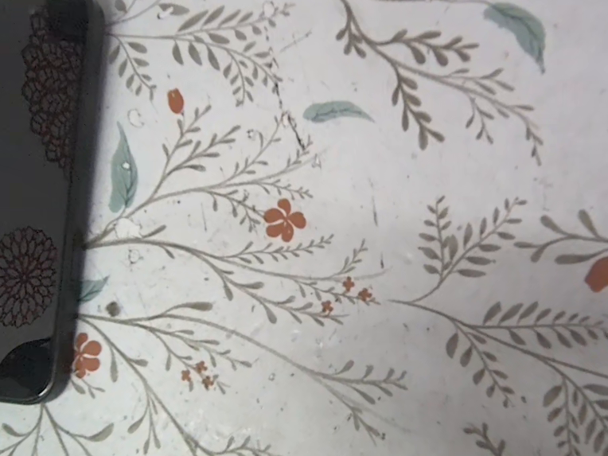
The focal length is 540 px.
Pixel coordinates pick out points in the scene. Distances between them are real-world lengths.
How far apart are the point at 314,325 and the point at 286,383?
0.020 metres

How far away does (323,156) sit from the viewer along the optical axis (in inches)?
7.35

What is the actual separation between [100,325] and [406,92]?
0.440 feet

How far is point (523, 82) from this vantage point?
170 mm

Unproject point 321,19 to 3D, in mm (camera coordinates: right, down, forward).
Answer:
(7, -68, 198)

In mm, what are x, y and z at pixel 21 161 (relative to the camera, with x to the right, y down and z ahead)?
(-106, -22, 216)

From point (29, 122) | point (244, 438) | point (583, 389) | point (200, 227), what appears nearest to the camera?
point (583, 389)

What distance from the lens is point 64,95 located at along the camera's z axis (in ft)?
0.705

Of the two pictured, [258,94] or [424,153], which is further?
[258,94]

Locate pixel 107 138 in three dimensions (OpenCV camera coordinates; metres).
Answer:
(-0.075, -0.031, 0.218)

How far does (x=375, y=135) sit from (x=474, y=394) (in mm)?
85

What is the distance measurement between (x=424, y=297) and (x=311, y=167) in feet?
0.188

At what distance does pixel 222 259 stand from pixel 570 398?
120 mm

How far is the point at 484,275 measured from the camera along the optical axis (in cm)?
16.1

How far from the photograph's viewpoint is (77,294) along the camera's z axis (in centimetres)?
20.5

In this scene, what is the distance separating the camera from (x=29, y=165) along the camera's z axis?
214mm

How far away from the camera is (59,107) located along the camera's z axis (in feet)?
0.704

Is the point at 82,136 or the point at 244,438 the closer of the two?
the point at 244,438

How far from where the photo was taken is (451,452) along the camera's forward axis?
152mm

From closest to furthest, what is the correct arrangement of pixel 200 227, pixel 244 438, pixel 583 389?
pixel 583 389, pixel 244 438, pixel 200 227

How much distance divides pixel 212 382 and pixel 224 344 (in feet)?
0.042

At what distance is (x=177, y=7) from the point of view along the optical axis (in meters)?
0.219
